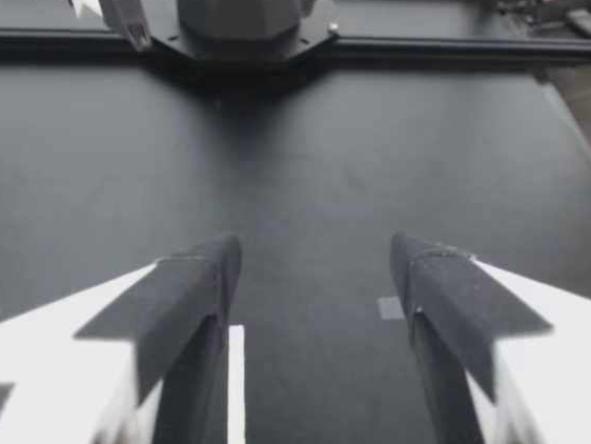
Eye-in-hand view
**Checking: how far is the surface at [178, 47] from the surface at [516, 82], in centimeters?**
33.2 centimeters

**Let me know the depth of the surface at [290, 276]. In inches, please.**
18.3 inches

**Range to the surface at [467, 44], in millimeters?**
677 millimeters

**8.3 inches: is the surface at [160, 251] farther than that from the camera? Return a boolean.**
true

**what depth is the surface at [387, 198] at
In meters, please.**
0.527 meters

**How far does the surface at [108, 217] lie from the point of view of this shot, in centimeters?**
49.9 centimeters

